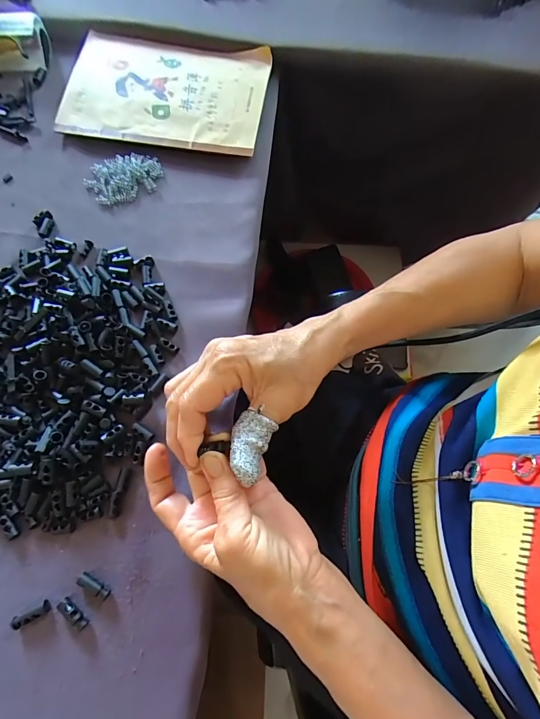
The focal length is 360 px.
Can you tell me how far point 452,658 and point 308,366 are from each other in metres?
0.218

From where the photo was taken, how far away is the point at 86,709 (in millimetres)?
222

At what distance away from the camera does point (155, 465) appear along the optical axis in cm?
23.7

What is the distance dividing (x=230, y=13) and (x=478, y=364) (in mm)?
642

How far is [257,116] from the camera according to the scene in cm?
38.3

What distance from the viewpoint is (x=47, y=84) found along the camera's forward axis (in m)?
0.409

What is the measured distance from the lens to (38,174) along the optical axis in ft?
1.209

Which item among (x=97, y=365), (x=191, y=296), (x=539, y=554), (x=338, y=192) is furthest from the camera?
(x=338, y=192)

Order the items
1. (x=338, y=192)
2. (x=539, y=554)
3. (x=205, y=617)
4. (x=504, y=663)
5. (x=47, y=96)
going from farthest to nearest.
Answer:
(x=338, y=192), (x=47, y=96), (x=205, y=617), (x=504, y=663), (x=539, y=554)

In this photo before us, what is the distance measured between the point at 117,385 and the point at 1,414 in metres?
0.092

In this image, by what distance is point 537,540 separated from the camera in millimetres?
186

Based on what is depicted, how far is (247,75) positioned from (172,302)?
27.6cm

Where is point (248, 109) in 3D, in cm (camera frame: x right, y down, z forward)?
(-2.4, -26.1, 38.8)

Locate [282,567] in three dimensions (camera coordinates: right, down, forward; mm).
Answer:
(6, 119, 197)

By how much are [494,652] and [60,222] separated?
18.97 inches

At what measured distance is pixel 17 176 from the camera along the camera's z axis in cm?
36.6

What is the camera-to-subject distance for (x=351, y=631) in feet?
0.666

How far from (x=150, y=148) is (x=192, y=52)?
0.139m

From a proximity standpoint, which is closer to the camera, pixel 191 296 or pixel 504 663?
pixel 504 663

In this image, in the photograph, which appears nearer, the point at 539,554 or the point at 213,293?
the point at 539,554

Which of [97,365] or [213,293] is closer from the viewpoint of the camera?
[97,365]

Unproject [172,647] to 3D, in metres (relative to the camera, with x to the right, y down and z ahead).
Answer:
(-0.069, 0.203, 0.237)

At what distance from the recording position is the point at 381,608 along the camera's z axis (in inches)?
10.35
